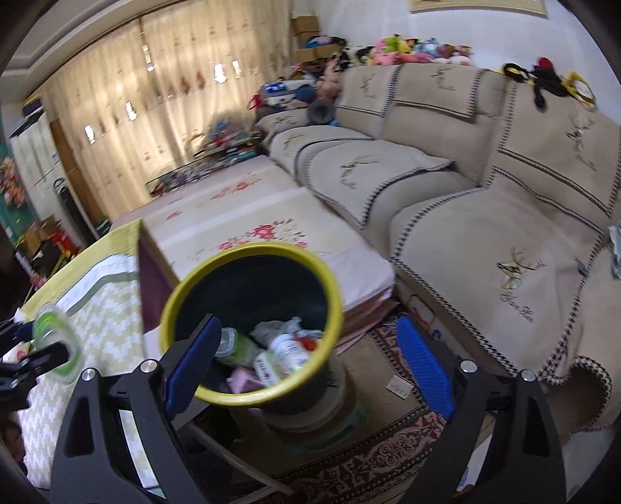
### How far apart are the point at 261,114 and the point at 158,202 in real space, point to point?
1.31 m

### How far away from the viewer does the point at 261,114 sit?
1.95 m

### In this picture, how far from the camera is the point at 158,202?
1.97 m

### Given the point at 221,392 and the point at 224,230, return the one farther from the camera.
the point at 224,230

### Between the point at 221,392 and the point at 160,199, how far is it?
2.30 m

### how far away is the point at 160,199 from the camera in this shot
2.01 m

### How far does the point at 307,371 lie from the point of view of this shot?
0.20 m

